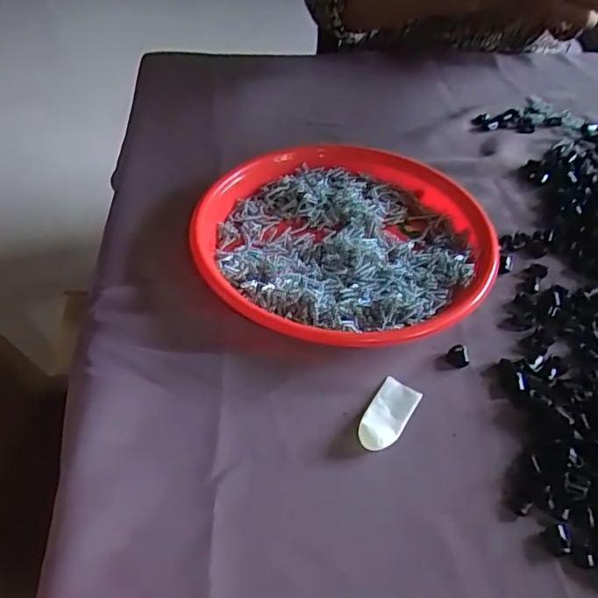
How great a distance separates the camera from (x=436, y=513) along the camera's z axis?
318 mm

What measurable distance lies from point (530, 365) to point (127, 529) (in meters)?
0.278

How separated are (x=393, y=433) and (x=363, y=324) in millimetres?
82

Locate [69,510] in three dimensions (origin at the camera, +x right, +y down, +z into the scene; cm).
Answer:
(-12.6, 11.6, 30.8)

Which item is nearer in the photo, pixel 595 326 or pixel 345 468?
pixel 345 468

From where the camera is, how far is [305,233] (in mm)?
475

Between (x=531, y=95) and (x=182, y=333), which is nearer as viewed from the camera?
(x=182, y=333)

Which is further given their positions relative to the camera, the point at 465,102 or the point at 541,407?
the point at 465,102

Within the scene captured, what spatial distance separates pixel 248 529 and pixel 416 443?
11.5 cm

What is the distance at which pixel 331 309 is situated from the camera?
40.4 centimetres

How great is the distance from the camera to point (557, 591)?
293 millimetres

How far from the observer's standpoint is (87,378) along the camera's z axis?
0.374m

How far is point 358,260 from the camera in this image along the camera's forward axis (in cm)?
43.4

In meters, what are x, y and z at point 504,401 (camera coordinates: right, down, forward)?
(0.136, 0.068, 0.371)

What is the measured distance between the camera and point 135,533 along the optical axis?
306 millimetres

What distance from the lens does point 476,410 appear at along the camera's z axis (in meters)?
0.367

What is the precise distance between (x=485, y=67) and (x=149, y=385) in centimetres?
57.5

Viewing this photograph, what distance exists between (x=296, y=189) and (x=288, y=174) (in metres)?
0.024

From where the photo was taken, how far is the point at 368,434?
0.345 m

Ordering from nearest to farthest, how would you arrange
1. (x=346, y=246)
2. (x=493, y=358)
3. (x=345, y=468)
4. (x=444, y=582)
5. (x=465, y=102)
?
1. (x=444, y=582)
2. (x=345, y=468)
3. (x=493, y=358)
4. (x=346, y=246)
5. (x=465, y=102)

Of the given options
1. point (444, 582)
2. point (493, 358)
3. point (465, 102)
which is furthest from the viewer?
point (465, 102)

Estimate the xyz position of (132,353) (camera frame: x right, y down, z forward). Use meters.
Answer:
(-0.114, 0.038, 0.386)

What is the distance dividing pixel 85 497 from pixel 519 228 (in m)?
0.401
